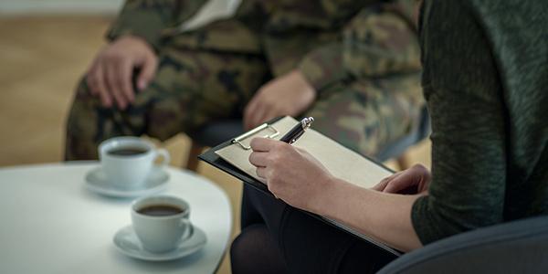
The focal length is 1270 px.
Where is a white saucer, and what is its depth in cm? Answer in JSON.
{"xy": [141, 253], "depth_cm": 188.7}
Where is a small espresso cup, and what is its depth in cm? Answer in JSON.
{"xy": [129, 161], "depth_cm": 209.9}
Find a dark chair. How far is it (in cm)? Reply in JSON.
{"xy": [236, 130], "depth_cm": 252.2}
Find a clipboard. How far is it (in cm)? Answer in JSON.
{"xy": [262, 186], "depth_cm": 173.6}
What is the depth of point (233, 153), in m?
1.771
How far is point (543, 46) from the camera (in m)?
1.483
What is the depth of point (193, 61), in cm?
262.6
